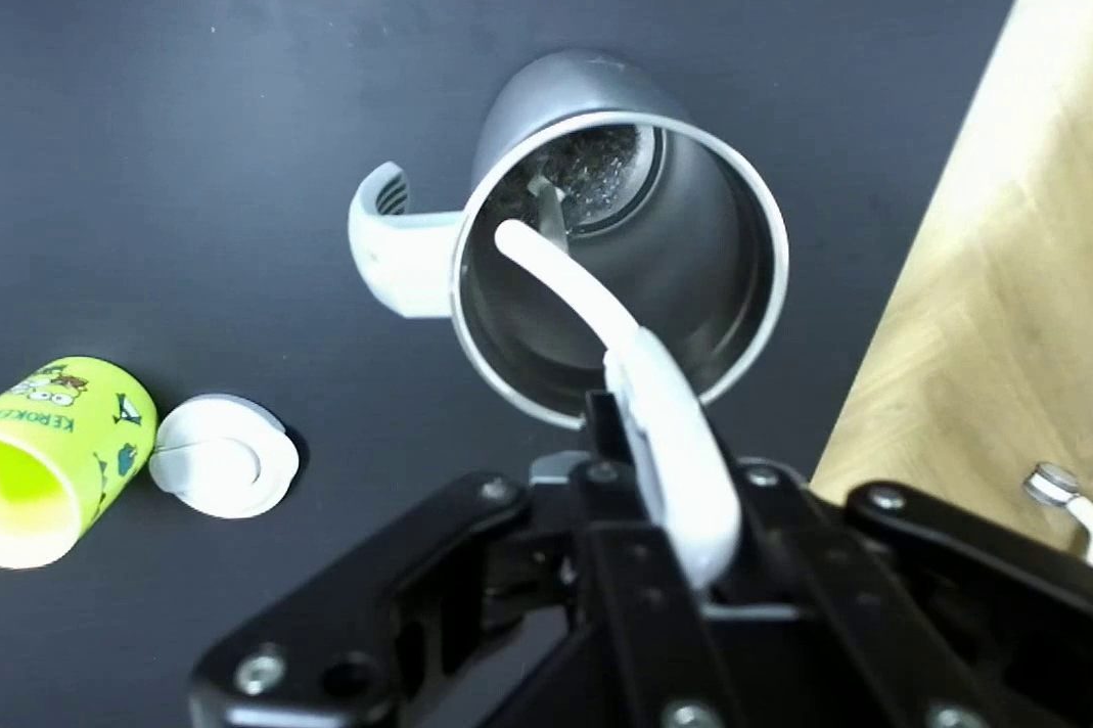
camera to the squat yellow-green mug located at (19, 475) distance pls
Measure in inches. 17.6 in
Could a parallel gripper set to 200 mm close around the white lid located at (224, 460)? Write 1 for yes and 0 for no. 1
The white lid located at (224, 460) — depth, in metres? 0.467 m
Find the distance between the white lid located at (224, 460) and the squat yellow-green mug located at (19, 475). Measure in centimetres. 11.6 cm
